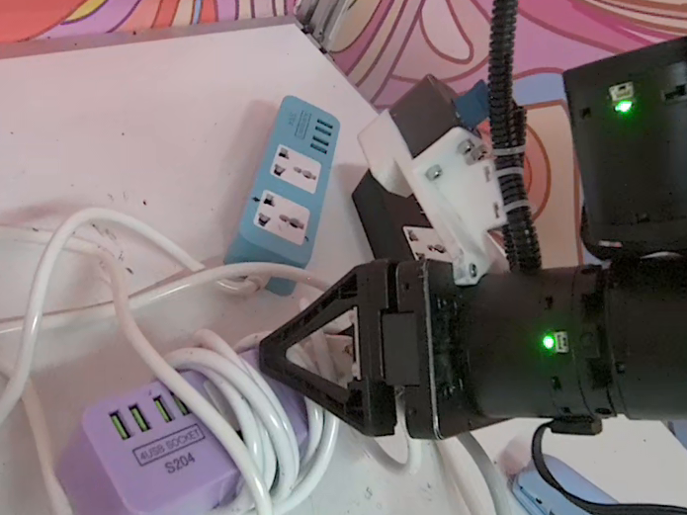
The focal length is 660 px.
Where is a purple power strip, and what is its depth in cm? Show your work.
Pixel: (143, 470)
Endpoints: (70, 499), (207, 427)
Apparent span = sqrt((207 - 70)**2 + (499 - 427)**2) = 155 px
Actual span ~ 6.3 cm
Distance from the camera = focal length * actual span / apparent span = 660 * 6.3 / 155 = 26.8 cm
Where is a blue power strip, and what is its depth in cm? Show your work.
Pixel: (295, 165)
Endpoints: (255, 177), (323, 201)
Apparent span = sqrt((323 - 255)**2 + (201 - 177)**2) = 72 px
Actual span ~ 5.0 cm
Distance from the camera = focal length * actual span / apparent span = 660 * 5.0 / 72 = 45.8 cm
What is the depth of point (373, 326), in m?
0.28
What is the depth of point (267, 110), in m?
0.55
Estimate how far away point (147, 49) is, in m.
0.54
